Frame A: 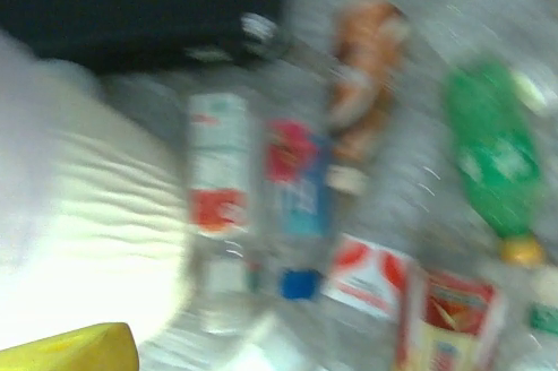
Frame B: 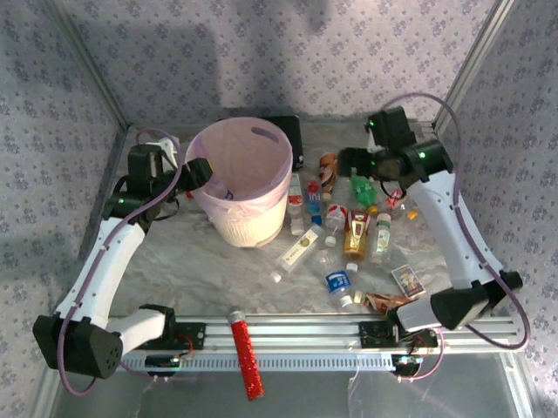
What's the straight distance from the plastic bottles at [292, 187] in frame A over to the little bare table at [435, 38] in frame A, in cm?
19.6 cm
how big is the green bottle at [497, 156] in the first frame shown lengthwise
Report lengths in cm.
16.4 cm
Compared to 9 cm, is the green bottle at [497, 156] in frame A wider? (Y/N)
N
